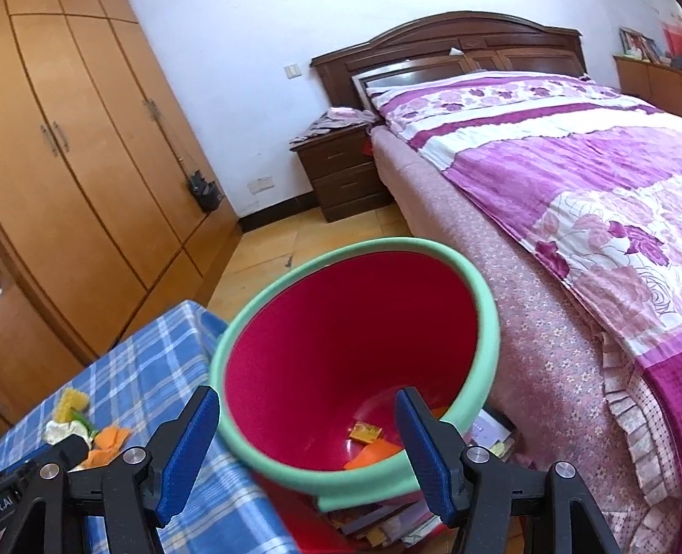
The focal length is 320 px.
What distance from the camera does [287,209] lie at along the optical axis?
222.6cm

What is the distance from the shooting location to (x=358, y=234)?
66.35 inches

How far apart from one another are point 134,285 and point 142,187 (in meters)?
0.50

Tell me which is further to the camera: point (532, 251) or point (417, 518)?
point (532, 251)

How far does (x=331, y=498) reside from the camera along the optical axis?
0.17 meters

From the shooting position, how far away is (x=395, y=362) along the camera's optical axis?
16.09 inches

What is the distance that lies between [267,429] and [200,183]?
70.52 inches

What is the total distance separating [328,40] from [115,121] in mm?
1333

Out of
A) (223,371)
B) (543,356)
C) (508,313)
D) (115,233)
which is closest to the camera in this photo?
(223,371)

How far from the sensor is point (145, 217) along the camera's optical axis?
122.0 centimetres

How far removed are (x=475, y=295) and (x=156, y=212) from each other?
4.911ft

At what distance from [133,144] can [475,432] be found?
1.69 metres

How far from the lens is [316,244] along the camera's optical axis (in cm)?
175.9

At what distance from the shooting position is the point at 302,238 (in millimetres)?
1886

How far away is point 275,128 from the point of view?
1923 mm

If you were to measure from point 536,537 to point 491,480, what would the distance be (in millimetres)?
27

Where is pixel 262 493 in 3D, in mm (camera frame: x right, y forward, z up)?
(-54, 188, -156)

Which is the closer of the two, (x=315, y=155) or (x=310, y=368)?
(x=310, y=368)

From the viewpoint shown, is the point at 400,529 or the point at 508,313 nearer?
the point at 400,529

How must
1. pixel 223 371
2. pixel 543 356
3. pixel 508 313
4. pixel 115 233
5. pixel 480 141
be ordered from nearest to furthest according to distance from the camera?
pixel 223 371 → pixel 543 356 → pixel 508 313 → pixel 480 141 → pixel 115 233

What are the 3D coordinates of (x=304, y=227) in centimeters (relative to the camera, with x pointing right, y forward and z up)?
(-23.2, 202.1, 32.0)

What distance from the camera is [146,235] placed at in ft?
3.95

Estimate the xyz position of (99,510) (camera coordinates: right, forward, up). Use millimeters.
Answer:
(-61, 47, -59)
